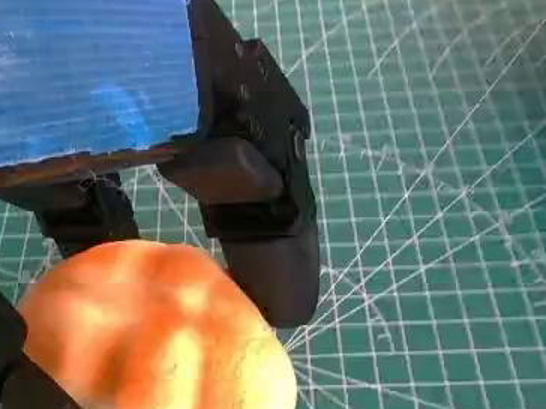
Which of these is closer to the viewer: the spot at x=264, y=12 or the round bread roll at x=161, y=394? round bread roll at x=161, y=394
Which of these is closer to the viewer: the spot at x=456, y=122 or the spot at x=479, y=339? spot at x=479, y=339
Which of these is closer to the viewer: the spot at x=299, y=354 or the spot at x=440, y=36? spot at x=299, y=354
